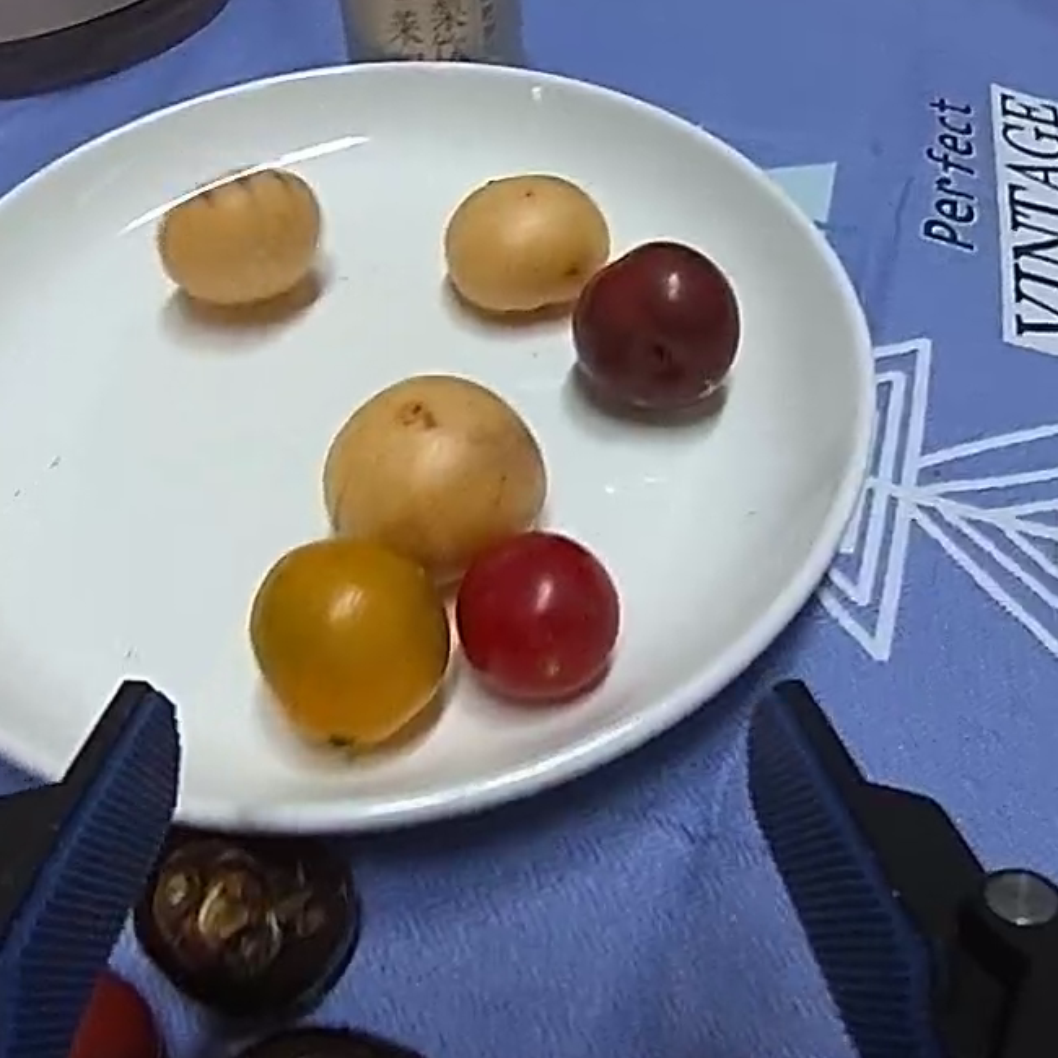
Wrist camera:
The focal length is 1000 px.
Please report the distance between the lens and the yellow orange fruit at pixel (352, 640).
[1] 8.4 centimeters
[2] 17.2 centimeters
2

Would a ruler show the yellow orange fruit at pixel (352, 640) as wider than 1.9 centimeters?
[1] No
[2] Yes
2

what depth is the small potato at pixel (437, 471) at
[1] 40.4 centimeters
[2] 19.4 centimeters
2

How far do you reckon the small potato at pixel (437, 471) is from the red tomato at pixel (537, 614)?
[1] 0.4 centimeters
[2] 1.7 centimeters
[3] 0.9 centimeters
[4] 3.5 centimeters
4

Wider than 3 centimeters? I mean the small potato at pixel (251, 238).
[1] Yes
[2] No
1

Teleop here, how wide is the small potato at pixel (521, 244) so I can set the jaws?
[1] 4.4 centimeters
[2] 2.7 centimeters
1

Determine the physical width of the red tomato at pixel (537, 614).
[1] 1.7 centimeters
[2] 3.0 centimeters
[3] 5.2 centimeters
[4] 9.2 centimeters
2

